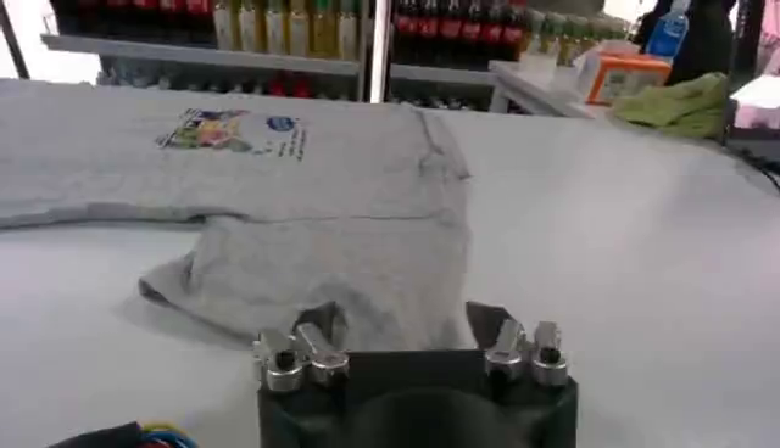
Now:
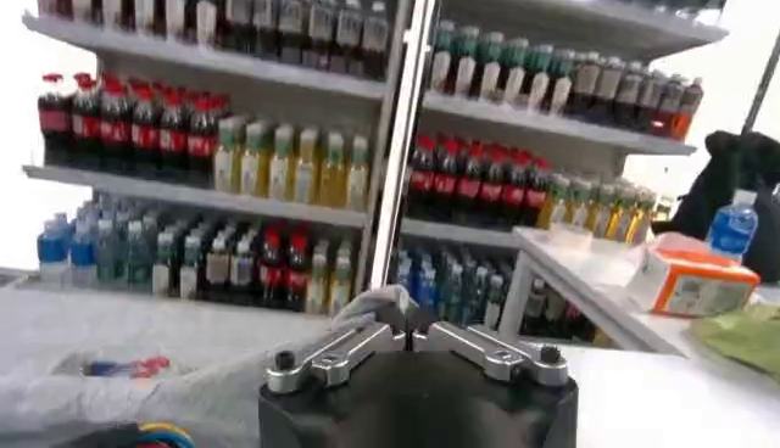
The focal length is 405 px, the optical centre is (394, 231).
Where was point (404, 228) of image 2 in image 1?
[393, 73]
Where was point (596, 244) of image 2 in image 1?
[563, 69]
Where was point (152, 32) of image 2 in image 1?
out of view
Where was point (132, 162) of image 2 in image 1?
[138, 25]
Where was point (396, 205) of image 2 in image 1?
[385, 51]
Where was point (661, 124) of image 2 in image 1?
out of view
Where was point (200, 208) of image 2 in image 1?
[207, 68]
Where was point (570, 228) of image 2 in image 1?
[538, 54]
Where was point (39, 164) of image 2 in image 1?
[54, 32]
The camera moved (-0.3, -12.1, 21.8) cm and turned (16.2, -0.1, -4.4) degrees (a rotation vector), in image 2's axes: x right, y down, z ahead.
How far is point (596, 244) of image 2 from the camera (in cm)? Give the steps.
In image 1: (563, 69)
Lens distortion: small
Without the rotation = (563, 69) rotated by (-16.2, 0.1, 4.4) degrees = (560, 203)
Shift in y = 203 - 244 = -41 px
Pixels from centre = 203 - 231 = -28 px
Depth = (focal length × move down - pixels from centre × move ahead) / shift = (405 × (-12.1) - (-28) × 21.8) / (-41) = (-4900.5 - (-610.4)) / (-41) = -4290.1 / (-41) = 104.6 cm
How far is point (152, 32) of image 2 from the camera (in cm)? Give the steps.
In image 1: out of view, so can't triangulate
Depth ≈ 102.4 cm
